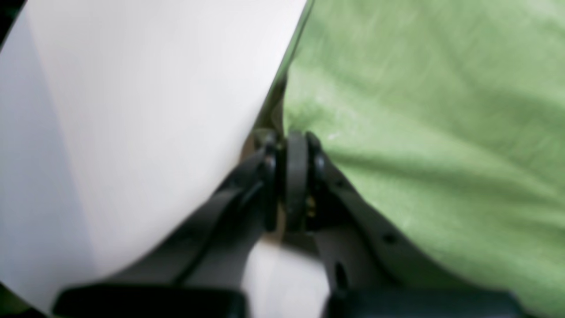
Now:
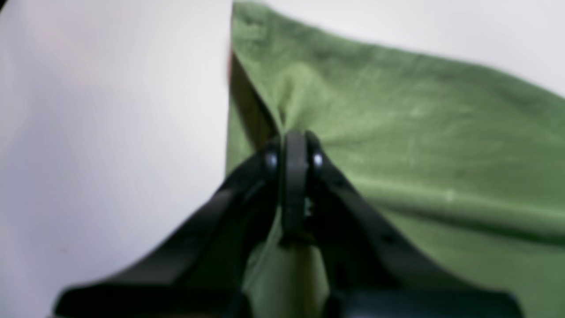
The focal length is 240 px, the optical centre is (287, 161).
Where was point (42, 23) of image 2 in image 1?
out of view
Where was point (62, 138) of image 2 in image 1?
out of view
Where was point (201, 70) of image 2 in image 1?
out of view
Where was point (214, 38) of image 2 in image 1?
out of view
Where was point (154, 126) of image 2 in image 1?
out of view
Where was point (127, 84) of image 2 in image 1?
out of view
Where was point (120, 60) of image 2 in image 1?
out of view
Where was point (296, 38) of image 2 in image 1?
out of view
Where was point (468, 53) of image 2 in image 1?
out of view
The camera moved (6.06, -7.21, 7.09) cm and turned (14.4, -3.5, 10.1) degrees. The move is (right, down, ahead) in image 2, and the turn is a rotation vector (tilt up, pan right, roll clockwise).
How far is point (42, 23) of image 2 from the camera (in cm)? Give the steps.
Same point in image 1: out of view, so can't triangulate
Estimated depth ≈ 15.5 cm
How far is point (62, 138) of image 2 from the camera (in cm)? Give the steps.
Same point in image 1: out of view, so can't triangulate
Estimated depth ≈ 13.5 cm
